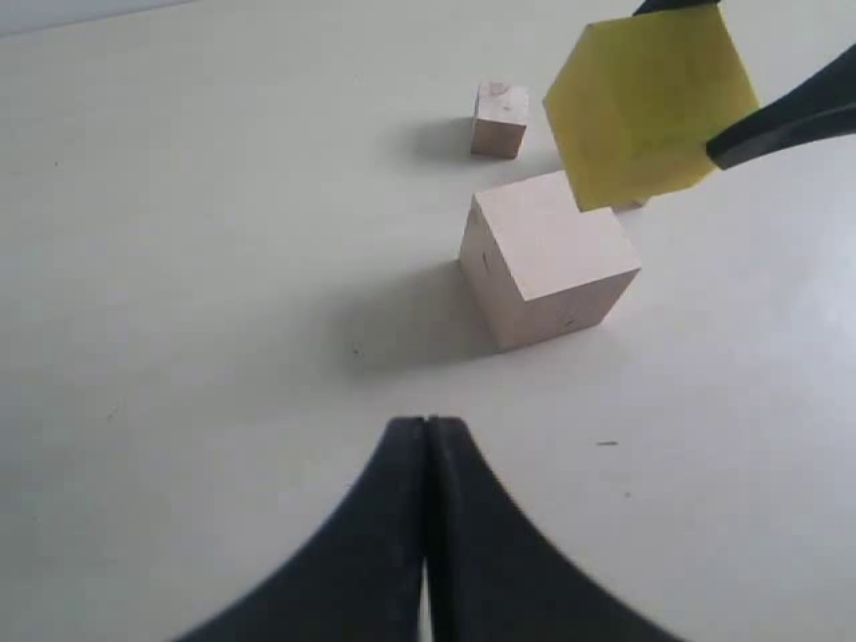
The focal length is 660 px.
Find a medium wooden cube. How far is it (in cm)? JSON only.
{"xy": [549, 266], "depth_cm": 38.4}
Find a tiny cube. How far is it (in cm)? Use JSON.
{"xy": [500, 117], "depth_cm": 49.2}
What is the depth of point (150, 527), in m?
0.372
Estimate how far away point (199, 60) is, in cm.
54.6
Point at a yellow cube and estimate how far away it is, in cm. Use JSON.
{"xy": [649, 86], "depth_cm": 21.4}
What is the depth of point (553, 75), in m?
0.573
